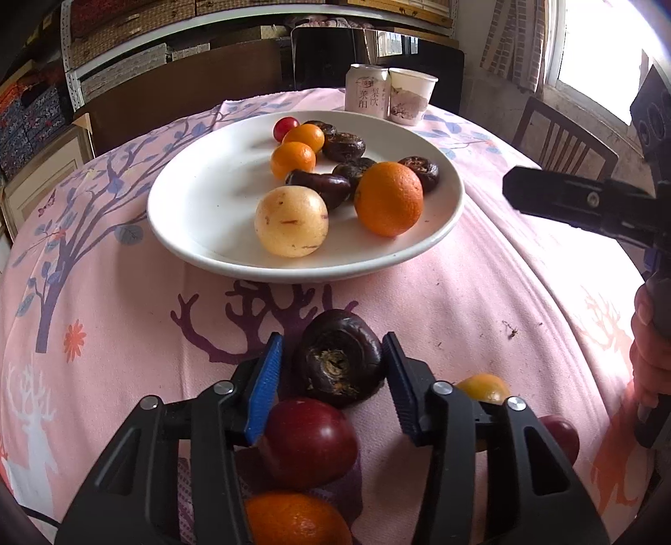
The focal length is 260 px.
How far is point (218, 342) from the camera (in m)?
0.13
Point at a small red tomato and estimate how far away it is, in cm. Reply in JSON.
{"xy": [308, 447], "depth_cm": 7.3}
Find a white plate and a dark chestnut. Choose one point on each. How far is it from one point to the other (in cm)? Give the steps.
White plate: pixel (206, 193), depth: about 20.0 cm
Dark chestnut: pixel (339, 367), depth: about 10.5 cm
Difference across the image: about 15.9 cm
Depth difference = 20.0 - 10.5 = 9.5 cm
Straight-line distance = sqrt(difference across the image^2 + depth difference^2) = sqrt(15.9^2 + 9.5^2) = 18.5 cm
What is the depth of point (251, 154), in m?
0.24
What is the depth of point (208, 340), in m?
0.13
